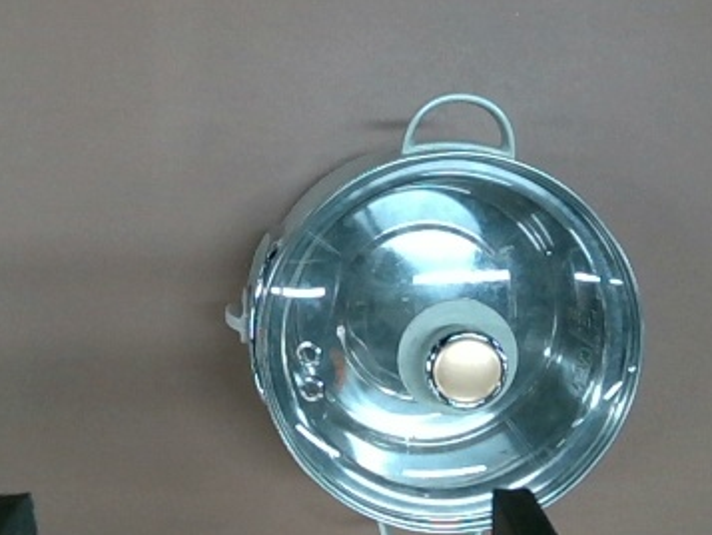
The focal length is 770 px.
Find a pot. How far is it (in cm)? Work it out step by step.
Location: (437, 314)
Opposite edges: (289, 451), (597, 220)
Apparent size = √((597 - 289)² + (451 - 220)²) = 385 px
Real size ≈ 24.7 cm
Distance from the camera = focal length × real size / apparent size = 770 × 24.7 / 385 = 49.4 cm
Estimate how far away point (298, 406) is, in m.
0.50
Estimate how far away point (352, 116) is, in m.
0.60
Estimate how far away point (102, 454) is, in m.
0.62
